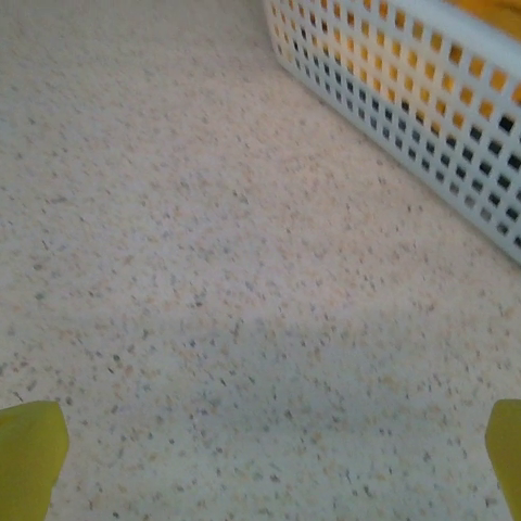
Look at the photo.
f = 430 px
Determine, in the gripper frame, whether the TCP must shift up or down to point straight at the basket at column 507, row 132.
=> In the end effector's frame, the vertical direction toward the basket at column 507, row 132 is up.
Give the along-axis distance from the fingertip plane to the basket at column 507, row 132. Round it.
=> Ignoring sideways offset, the basket at column 507, row 132 is ahead of the fingertips along the tool axis by 0.11 m.
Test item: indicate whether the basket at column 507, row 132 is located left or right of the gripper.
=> To line up with the basket at column 507, row 132, the gripper must shift right.
